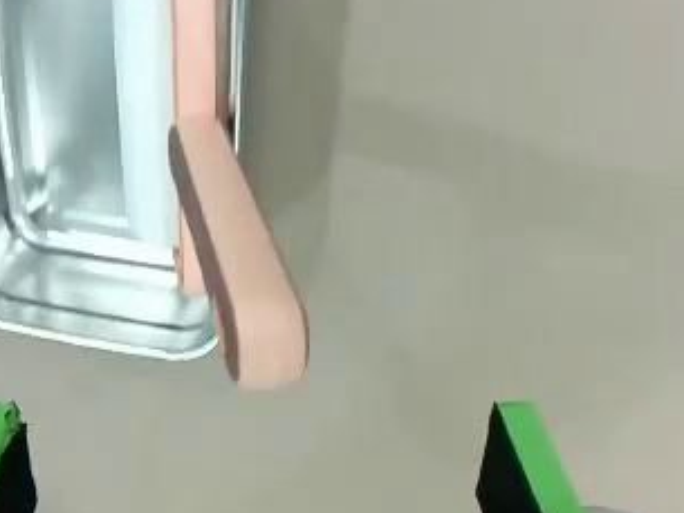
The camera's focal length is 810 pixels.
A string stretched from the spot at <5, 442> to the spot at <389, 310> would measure 248 millimeters.
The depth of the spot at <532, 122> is 302 millimeters.
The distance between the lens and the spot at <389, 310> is 356 millimeters.
